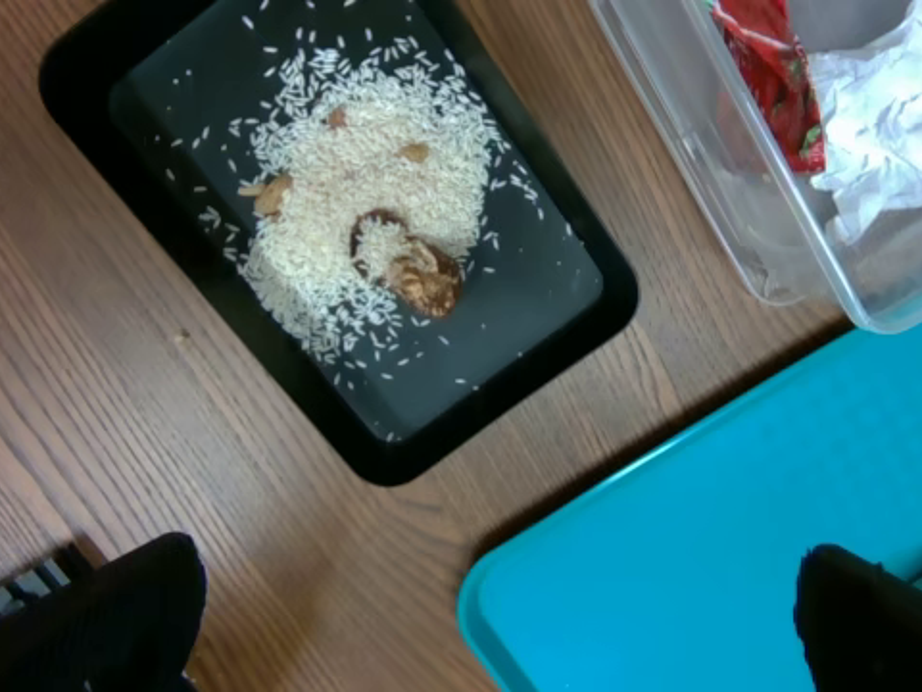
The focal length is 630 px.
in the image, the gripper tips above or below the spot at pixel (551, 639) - above
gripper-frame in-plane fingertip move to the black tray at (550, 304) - 26 mm right and 66 mm down
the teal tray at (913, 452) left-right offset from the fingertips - 268 mm right
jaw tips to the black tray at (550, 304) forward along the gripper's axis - 269 mm
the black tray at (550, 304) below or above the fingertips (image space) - above
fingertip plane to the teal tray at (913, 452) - 264 mm
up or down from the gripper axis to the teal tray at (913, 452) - down
